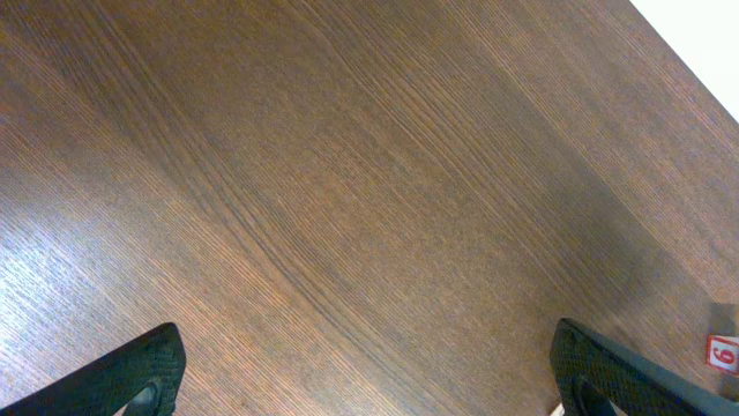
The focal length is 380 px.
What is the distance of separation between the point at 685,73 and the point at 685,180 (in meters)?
0.107

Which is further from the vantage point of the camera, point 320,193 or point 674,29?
point 674,29

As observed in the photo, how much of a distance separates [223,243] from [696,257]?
1.457 ft

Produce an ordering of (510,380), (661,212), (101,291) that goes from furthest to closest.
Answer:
(661,212), (510,380), (101,291)

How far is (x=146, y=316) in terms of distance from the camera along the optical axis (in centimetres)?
29.8

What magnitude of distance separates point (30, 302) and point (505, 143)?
41.2cm

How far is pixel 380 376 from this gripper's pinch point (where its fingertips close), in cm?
25.1

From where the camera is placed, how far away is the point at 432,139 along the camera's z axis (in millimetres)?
333

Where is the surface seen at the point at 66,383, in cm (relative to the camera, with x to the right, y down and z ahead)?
(-5.2, 3.0, 6.4)

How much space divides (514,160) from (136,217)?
0.327 m

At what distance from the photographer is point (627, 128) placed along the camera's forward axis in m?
0.358

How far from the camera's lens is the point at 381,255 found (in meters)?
0.324

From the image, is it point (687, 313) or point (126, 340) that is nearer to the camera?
point (126, 340)

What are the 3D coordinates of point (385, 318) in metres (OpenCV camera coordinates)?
(0.012, 0.094, 0.323)

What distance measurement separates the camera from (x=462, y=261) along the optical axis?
333mm

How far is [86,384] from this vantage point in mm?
64

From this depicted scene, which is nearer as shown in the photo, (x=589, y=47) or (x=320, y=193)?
(x=320, y=193)

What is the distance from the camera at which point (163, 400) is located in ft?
0.281

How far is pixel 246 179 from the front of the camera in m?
0.312

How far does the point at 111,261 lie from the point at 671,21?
53.8 centimetres

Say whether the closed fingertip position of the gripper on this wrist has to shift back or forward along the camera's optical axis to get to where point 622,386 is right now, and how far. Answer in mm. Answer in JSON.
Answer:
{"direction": "back", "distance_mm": 26}

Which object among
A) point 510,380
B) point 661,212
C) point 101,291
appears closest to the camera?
point 101,291

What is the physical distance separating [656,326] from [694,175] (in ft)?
0.502

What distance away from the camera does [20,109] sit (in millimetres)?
292

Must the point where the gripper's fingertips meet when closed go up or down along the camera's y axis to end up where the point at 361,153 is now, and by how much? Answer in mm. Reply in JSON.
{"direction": "up", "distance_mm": 82}

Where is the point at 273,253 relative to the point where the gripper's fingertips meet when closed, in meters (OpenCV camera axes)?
(-0.080, 0.003, 0.217)

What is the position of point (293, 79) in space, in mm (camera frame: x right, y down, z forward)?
(-66, -111, 319)
